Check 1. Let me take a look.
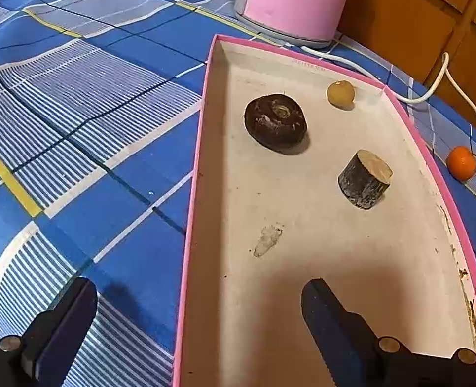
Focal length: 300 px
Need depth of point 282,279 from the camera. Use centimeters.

14.9

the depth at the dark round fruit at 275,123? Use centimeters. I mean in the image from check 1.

19.2

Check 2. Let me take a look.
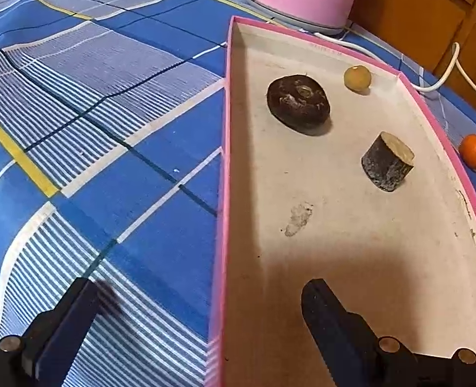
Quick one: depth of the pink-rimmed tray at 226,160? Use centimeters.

12.7

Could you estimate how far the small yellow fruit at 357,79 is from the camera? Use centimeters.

25.5

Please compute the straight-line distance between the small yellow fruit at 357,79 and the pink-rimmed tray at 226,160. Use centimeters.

19.7

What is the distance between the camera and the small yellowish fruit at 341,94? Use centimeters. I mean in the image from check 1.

26.4

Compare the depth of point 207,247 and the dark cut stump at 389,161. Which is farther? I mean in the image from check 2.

dark cut stump at 389,161

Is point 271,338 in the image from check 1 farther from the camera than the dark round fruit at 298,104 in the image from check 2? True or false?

False.

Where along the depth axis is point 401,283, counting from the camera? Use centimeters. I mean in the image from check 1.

16.7

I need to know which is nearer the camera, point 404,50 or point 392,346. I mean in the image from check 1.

point 392,346

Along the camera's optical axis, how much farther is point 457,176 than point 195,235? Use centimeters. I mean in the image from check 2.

6.0

